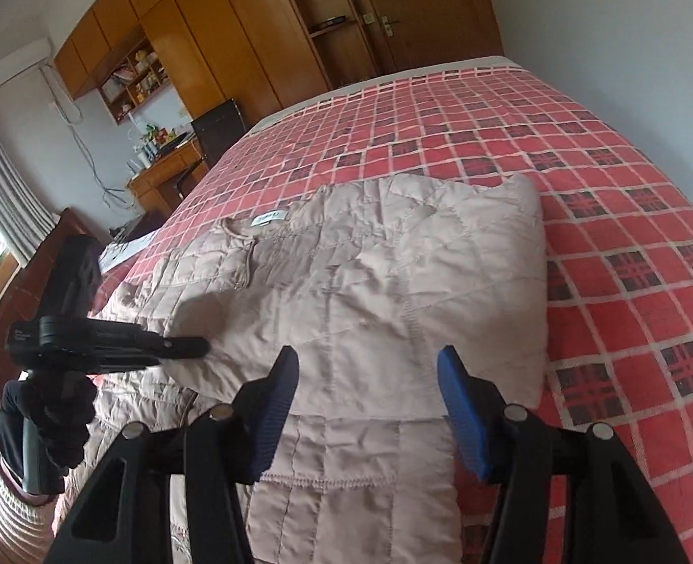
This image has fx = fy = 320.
i need the depth for the point at (532, 43)
(A) 1224mm
(B) 1971mm
A
From where this photo was taken, how far away is the point at (305, 266)?
(A) 507mm
(B) 333mm
(C) 772mm
(D) 1176mm
B
Which is closest to the camera between the point at (304, 457) and the point at (302, 136)?
(A) the point at (304, 457)
(B) the point at (302, 136)
A
Report the depth value at the point at (459, 532).
(A) 756mm
(B) 223mm
(C) 410mm
(D) 121mm
D
How far does the point at (483, 176) lie from the point of view of this shot?
(A) 348mm
(B) 723mm
(C) 167mm
A
